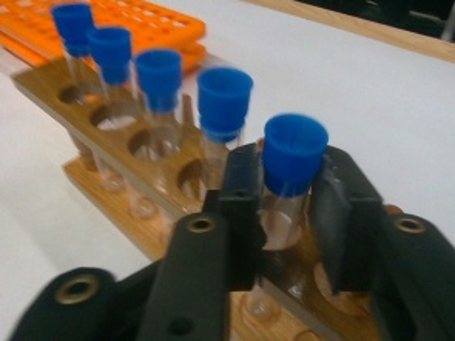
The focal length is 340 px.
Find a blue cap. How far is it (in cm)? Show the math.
Pixel: (295, 135)
Endpoints: (288, 196), (299, 114)
Apparent span = sqrt((299 - 288)^2 + (196 - 114)^2) = 83 px
True span: about 2.1 cm
Distance = focal length * true span / apparent span = 340 * 2.1 / 83 = 8.6 cm
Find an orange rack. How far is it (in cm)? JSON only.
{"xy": [16, 10], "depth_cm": 35.6}
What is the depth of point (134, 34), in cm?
30.5
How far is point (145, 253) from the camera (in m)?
0.192
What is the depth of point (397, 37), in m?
0.443
